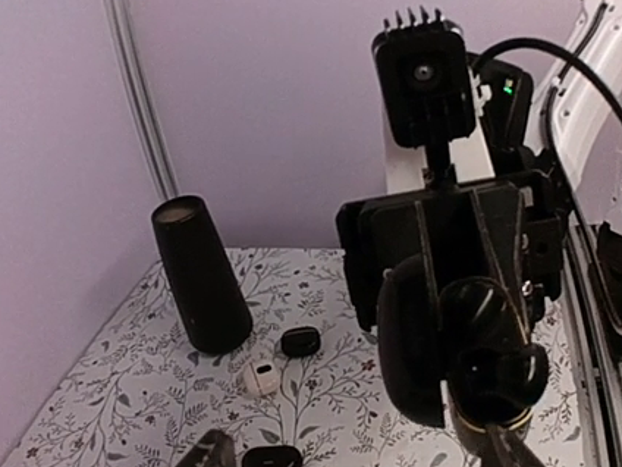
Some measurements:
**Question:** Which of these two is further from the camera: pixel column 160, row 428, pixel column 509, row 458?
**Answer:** pixel column 160, row 428

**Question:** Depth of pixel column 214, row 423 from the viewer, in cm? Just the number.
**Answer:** 58.5

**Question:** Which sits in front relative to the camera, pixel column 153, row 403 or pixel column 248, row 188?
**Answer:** pixel column 153, row 403

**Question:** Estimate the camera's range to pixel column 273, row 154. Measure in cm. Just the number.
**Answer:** 86.0

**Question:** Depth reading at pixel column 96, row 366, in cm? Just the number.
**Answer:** 70.1

